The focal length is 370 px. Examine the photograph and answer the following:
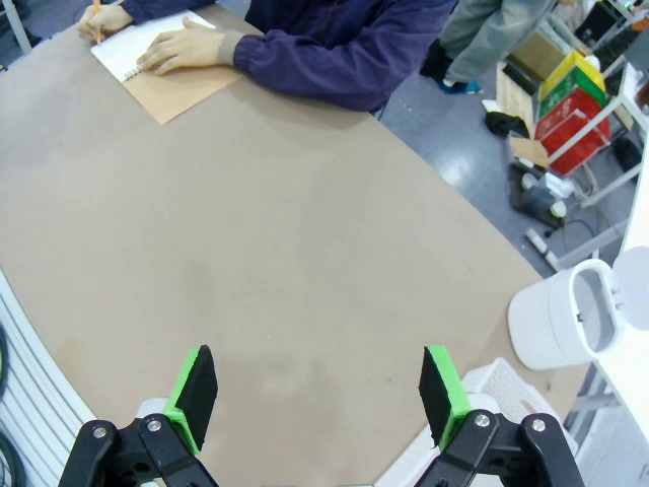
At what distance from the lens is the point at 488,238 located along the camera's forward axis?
0.542 m

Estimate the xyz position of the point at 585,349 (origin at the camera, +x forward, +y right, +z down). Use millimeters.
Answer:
(362, 320, 120)

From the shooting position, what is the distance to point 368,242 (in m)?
0.497

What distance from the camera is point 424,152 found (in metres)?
1.719

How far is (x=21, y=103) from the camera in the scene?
1.509 feet

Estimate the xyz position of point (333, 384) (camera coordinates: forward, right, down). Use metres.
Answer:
(0.425, 0.010, 0.159)

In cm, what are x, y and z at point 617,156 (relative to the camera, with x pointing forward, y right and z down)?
(216.2, 227.9, -74.4)

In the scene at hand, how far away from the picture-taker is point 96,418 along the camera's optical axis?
350 mm

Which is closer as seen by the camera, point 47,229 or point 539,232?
point 47,229

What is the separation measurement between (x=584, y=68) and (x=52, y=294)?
8.996 feet

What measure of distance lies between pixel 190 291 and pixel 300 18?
527 millimetres

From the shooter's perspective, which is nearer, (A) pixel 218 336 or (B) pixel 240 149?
(A) pixel 218 336

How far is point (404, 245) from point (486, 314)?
16.0cm

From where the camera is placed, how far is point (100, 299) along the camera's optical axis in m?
0.398

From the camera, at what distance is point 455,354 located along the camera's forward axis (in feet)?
1.534

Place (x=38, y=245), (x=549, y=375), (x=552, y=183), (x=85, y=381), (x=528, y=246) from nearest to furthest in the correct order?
(x=85, y=381)
(x=38, y=245)
(x=549, y=375)
(x=552, y=183)
(x=528, y=246)

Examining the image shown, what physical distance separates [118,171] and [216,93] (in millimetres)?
198

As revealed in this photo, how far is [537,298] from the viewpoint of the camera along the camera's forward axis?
44.3 centimetres

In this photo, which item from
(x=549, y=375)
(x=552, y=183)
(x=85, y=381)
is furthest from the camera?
(x=552, y=183)

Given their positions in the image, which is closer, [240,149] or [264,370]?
[264,370]

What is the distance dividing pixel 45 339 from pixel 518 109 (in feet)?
8.262

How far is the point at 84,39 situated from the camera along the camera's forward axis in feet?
1.658

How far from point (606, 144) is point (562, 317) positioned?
1794 millimetres
